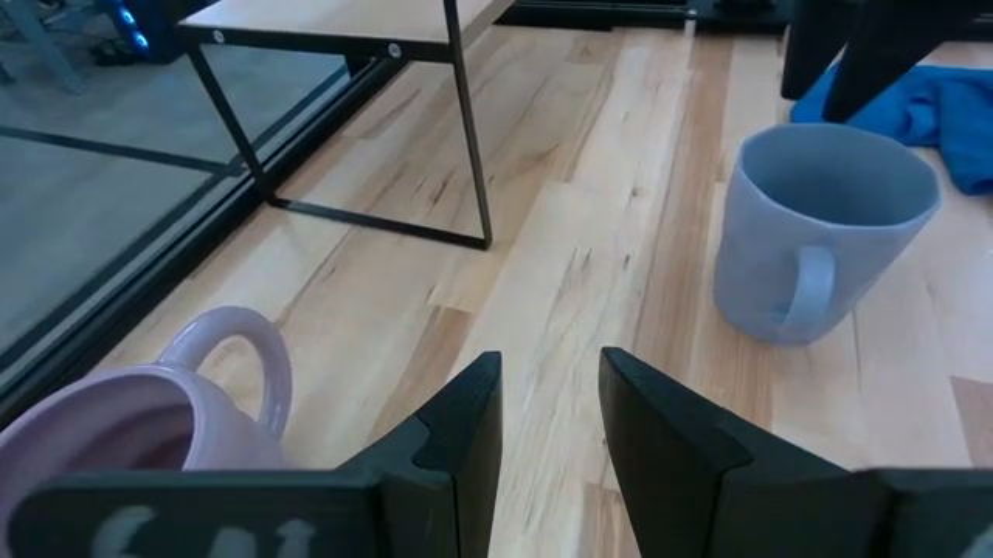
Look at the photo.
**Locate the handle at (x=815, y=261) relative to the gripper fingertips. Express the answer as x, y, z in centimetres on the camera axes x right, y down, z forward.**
[12.9, -3.0, 11.2]

